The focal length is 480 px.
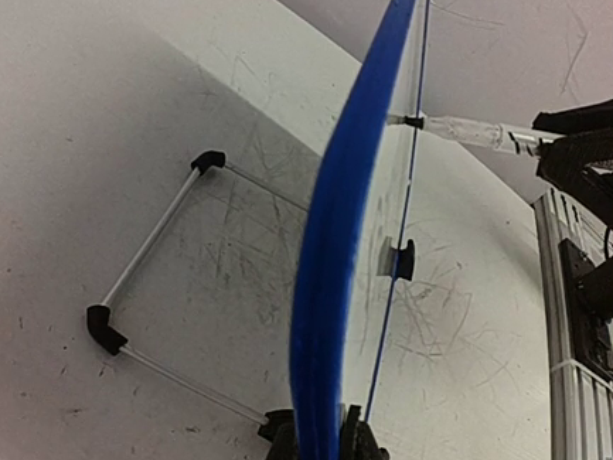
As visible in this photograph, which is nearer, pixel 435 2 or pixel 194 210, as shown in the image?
pixel 194 210

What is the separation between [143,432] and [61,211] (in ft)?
0.408

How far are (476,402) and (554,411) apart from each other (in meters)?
0.110

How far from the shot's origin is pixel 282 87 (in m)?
0.433

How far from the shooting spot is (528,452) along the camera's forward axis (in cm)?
32.6

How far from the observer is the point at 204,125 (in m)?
0.346

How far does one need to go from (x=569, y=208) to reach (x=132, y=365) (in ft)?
2.018

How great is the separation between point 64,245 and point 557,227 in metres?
0.565

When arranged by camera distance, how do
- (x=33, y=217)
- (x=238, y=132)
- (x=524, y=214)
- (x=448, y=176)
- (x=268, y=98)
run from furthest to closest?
(x=524, y=214) → (x=448, y=176) → (x=268, y=98) → (x=238, y=132) → (x=33, y=217)

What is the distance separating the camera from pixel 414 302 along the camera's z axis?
1.175 feet

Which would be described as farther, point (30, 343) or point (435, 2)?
point (435, 2)

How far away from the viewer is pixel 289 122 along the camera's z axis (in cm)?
40.6

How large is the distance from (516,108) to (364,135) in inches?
23.29

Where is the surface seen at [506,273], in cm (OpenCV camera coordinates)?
(20.1, 4.7, 45.9)

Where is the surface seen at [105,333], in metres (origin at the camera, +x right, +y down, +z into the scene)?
(-0.096, 0.050, 0.214)

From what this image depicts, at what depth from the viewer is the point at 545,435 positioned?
13.67 inches

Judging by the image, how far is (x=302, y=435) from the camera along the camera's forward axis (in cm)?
6.7

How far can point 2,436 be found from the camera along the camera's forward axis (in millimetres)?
164

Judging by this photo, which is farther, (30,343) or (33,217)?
(33,217)

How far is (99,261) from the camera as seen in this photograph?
23.9 cm

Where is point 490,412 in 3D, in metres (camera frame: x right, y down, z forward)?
(0.137, 0.140, 0.330)

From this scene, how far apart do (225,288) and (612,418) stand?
1.328 ft

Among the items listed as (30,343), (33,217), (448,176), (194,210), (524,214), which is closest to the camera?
(30,343)
